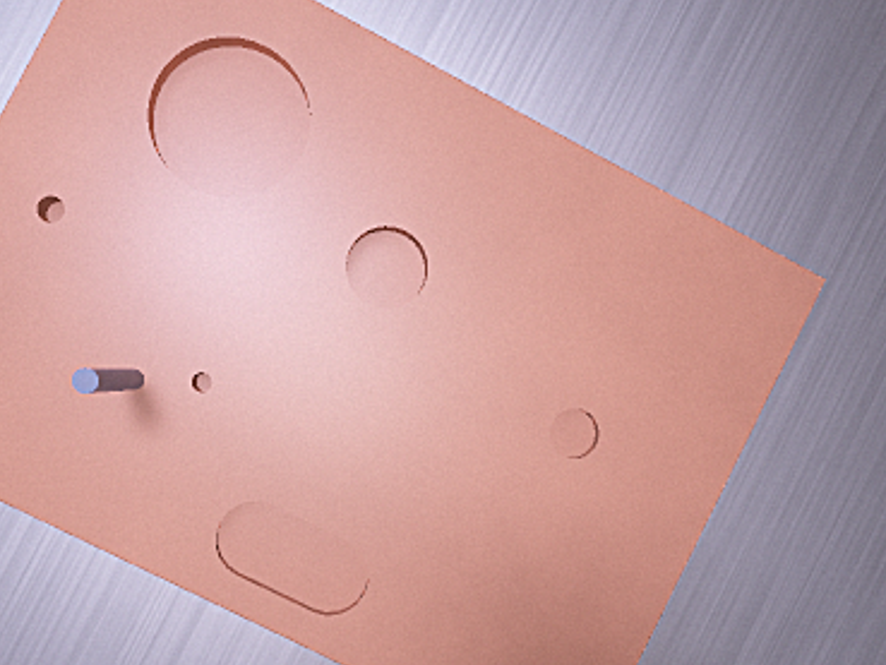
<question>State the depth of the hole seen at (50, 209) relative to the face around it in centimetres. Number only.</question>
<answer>0.7</answer>
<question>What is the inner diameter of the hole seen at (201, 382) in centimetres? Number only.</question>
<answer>0.5</answer>
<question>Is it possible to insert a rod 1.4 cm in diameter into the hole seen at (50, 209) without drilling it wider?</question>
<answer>No</answer>
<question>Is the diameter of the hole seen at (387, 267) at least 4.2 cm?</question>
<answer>No</answer>
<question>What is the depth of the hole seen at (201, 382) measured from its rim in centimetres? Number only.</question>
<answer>0.7</answer>
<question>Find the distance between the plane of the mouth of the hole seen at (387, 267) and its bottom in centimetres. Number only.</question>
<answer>0.7</answer>
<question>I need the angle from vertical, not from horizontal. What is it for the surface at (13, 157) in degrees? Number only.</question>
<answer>90</answer>
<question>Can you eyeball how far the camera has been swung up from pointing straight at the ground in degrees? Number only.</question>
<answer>8</answer>
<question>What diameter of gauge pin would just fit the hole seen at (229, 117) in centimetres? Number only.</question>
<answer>4.0</answer>
